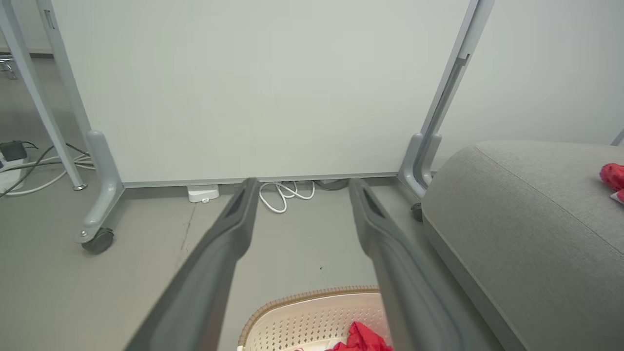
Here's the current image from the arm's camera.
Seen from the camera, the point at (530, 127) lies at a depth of 35.9 in.
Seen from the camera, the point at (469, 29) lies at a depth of 25.7 in.
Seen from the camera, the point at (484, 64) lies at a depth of 28.2 in.
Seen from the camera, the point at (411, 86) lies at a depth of 27.9 in.
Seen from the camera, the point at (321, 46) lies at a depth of 23.4 in.
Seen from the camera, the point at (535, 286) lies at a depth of 14.6 in.
